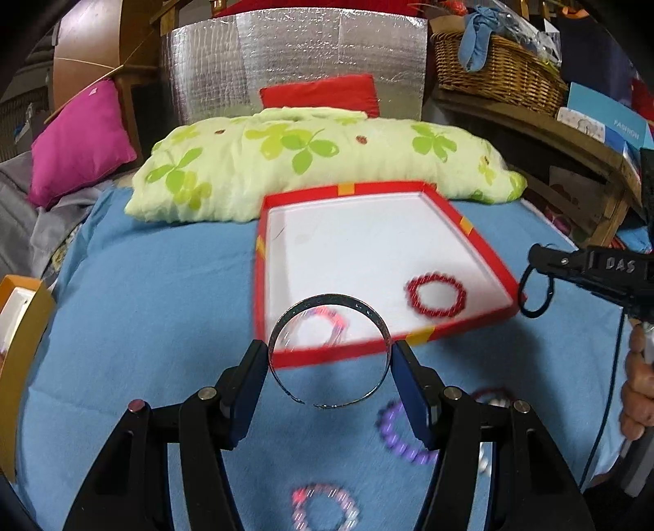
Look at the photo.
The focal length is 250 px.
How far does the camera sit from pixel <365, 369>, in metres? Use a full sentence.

In this image, the depth of pixel <365, 369> is roughly 0.19 m.

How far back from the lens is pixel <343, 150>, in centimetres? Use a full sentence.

Pixel <343, 150> has a depth from the camera of 35 cm.

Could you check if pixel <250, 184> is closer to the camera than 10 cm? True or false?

false

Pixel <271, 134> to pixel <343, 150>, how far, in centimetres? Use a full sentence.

Taking depth into account, pixel <271, 134> and pixel <343, 150> are 12 cm apart.

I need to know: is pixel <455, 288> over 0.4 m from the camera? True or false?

false

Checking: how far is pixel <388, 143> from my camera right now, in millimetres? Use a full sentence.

Relative to the camera, pixel <388, 143> sits at a depth of 357 mm.

